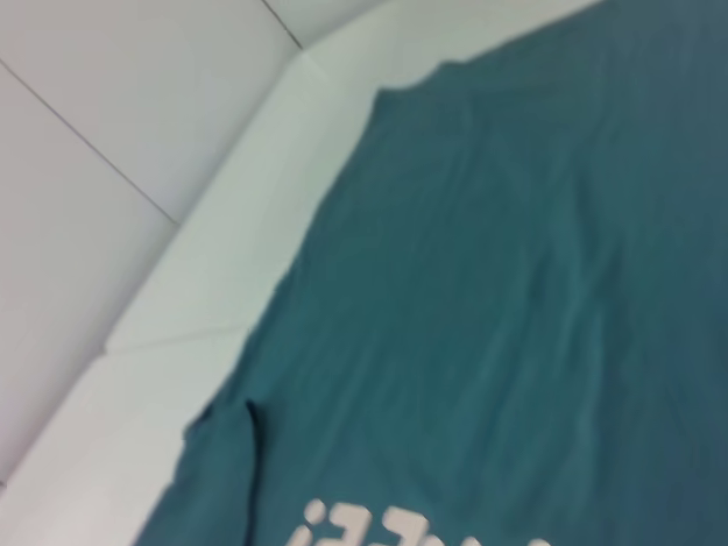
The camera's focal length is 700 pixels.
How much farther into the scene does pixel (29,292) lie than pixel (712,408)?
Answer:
0.562 m
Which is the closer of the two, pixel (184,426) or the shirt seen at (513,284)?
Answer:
the shirt seen at (513,284)
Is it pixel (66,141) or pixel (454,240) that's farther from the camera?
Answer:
pixel (66,141)
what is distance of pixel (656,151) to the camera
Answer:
0.419 m
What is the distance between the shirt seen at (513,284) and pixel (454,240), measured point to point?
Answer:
0.083 m
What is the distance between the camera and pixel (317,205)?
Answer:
0.705 m
